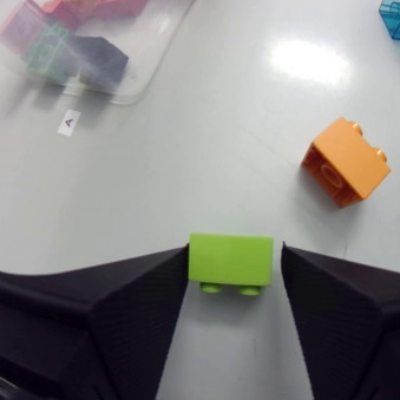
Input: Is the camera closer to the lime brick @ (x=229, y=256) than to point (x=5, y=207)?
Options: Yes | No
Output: Yes
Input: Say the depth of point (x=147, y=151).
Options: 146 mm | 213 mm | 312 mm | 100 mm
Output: 146 mm
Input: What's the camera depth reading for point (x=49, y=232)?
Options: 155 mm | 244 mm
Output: 155 mm
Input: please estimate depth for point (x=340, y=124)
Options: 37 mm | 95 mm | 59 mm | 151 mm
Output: 95 mm
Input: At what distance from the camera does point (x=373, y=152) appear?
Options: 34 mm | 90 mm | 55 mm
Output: 90 mm
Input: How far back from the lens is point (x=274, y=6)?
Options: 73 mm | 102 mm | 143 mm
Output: 143 mm
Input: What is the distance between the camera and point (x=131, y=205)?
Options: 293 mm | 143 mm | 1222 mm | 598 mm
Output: 143 mm
